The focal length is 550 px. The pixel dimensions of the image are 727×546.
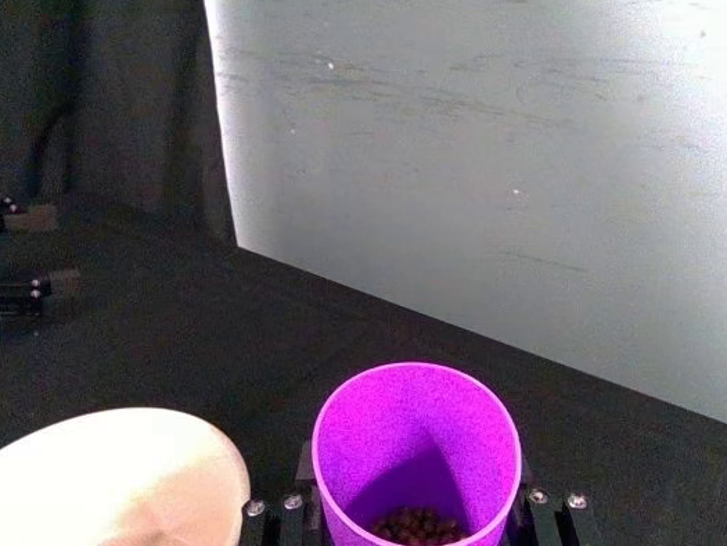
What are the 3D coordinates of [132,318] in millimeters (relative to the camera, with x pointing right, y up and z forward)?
(-217, -42, 515)

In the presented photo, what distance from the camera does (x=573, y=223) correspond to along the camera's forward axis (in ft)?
2.31

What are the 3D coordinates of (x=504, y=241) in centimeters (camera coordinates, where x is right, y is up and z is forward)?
(20.1, 4.5, 77.1)

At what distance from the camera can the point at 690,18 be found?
0.55 m

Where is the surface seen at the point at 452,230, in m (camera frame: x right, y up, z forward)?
(0.133, 0.064, 0.815)

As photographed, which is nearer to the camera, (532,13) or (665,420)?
(665,420)

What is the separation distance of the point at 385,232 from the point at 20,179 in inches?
22.01

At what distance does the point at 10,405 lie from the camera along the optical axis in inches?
16.11

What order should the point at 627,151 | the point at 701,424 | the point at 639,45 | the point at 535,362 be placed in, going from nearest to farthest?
the point at 701,424 < the point at 535,362 < the point at 639,45 < the point at 627,151

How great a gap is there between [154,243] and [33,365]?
23.8 cm

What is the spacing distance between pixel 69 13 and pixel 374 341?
2.271ft

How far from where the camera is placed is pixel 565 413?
0.40m

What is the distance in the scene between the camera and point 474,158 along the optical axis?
75.0 cm

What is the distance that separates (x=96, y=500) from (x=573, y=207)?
0.61 meters

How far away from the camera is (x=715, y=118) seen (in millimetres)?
568

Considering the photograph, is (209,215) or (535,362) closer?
(535,362)

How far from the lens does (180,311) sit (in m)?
0.53

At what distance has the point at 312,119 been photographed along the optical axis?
897 millimetres

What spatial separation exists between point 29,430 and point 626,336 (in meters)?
0.68

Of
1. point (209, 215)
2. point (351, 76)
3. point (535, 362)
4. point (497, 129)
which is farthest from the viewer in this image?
point (209, 215)

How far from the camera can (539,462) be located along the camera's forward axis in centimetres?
35.9

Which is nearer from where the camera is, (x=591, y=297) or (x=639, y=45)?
(x=639, y=45)

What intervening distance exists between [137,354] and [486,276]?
51.4 cm
